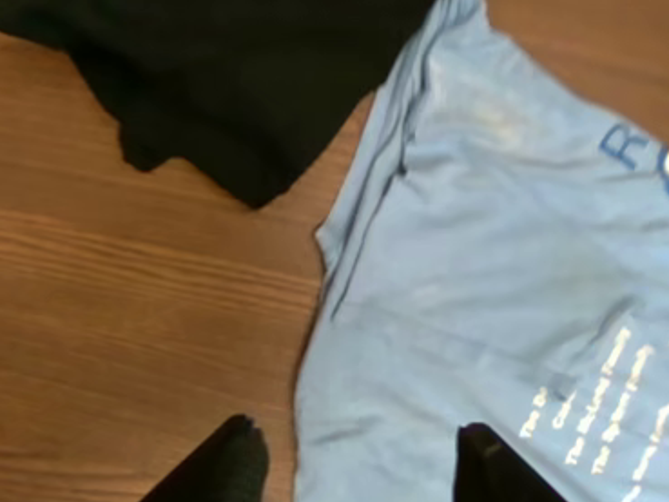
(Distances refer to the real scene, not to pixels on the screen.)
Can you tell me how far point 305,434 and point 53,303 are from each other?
0.205m

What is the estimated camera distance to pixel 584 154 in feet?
1.456

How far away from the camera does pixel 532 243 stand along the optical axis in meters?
0.442

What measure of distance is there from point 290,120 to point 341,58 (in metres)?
0.052

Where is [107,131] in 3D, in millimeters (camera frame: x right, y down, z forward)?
(-166, -88, 437)

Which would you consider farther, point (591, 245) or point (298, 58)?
point (591, 245)

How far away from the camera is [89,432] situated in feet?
1.421

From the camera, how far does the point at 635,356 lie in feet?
1.451

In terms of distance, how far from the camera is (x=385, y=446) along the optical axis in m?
0.437

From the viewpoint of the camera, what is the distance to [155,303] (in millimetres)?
435

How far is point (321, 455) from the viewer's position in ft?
1.430

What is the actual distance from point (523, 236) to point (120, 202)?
30.0 cm

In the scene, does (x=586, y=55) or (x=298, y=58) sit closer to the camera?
(x=298, y=58)

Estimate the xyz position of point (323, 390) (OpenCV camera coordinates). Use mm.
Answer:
(-7, 103, 437)

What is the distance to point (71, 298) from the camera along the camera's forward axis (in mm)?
434

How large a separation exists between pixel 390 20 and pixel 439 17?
2.79 inches

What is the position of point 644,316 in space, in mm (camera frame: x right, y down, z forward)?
(239, 50, 442)

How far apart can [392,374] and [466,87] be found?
223mm

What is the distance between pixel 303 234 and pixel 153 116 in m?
0.133

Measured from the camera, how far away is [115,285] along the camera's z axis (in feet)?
1.427

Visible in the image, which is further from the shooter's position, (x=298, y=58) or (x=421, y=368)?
(x=421, y=368)
